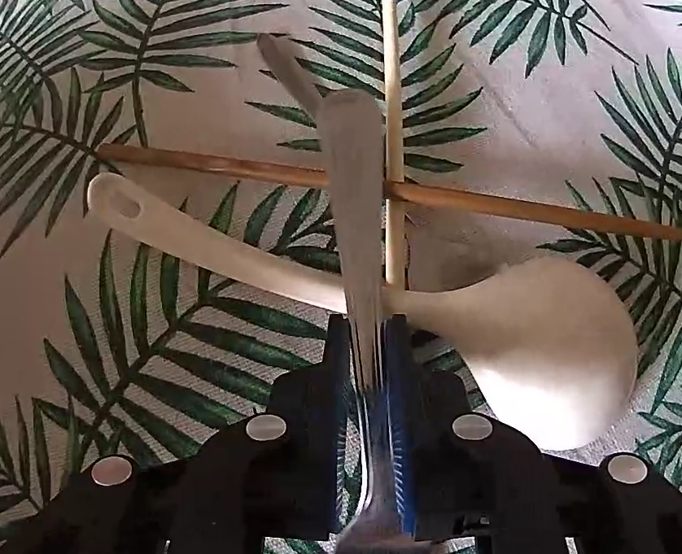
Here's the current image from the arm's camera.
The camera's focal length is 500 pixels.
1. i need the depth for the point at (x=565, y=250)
14.9 cm.
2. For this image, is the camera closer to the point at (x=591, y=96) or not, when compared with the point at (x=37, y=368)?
No.
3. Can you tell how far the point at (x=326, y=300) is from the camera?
13.9 cm.
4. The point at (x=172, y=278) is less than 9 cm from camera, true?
No.
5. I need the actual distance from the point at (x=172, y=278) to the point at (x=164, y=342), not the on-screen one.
1.9 cm.
